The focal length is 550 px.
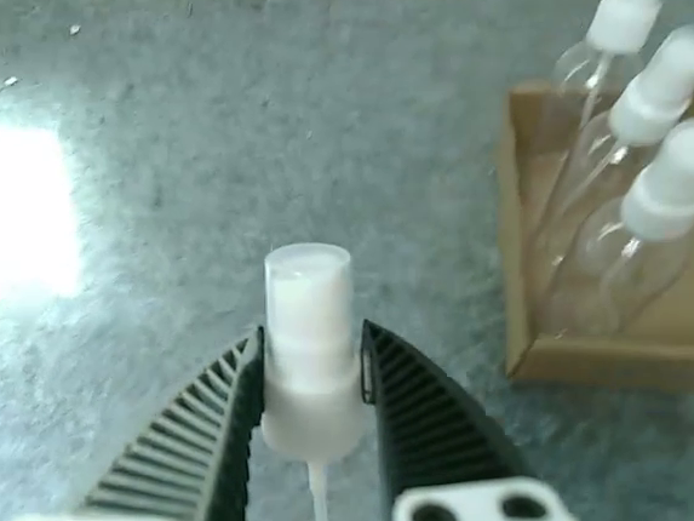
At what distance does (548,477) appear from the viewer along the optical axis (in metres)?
0.244

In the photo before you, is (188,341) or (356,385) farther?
(188,341)

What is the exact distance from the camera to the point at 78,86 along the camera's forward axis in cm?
35.7

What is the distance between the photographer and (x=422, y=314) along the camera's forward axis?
27.5 centimetres

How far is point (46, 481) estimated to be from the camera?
0.265 meters

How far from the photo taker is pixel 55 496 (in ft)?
0.860

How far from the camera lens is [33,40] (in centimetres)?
37.9

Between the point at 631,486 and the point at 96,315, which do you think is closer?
the point at 631,486

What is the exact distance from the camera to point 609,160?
0.773 ft

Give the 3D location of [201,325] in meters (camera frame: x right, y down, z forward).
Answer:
(-0.077, 0.034, 0.287)

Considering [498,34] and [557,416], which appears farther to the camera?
[498,34]

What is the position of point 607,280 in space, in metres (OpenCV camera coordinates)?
(0.105, 0.008, 0.225)

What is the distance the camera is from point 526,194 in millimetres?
313

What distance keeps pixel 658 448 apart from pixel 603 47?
177 millimetres

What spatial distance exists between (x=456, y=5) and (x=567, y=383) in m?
0.242

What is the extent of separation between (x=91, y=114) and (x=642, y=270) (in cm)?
32.3

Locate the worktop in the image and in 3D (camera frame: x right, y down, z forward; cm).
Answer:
(187, 152), at (-9.7, -6.6, 32.8)

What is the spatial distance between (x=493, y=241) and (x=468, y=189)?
0.106 ft
